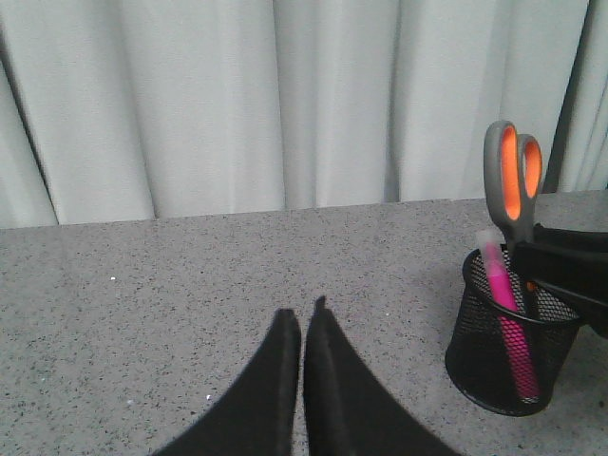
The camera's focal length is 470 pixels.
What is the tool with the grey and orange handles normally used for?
Cutting things like paper
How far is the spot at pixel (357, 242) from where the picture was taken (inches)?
20.9 inches, roughly.
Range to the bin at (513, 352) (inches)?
It's roughly 12.7 inches from the lens.
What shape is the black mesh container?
It is a round cup shape, like a cylinder with an open top.
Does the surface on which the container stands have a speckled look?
Yes, the grey surface is covered in small speckles.
